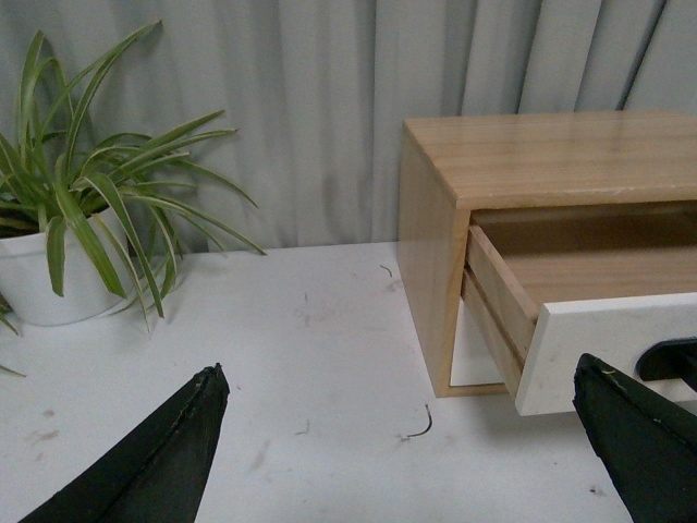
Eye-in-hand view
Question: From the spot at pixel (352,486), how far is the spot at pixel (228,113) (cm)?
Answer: 46.3

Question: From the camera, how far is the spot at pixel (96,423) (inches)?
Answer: 15.8

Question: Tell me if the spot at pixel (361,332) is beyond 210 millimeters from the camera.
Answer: yep

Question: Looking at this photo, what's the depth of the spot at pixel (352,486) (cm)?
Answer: 34.3

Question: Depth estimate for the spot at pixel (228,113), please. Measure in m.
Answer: 0.564

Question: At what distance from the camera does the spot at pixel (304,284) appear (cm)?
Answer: 59.3

